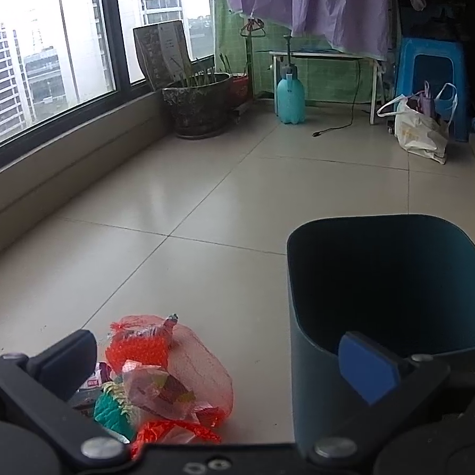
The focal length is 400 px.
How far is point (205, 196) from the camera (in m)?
1.202
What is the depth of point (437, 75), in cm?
138.3
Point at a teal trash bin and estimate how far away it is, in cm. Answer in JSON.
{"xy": [408, 281], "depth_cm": 47.6}
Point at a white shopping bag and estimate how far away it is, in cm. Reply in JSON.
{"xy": [419, 134], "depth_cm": 130.4}
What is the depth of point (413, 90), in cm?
146.3
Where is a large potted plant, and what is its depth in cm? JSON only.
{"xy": [198, 101], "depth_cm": 160.6}
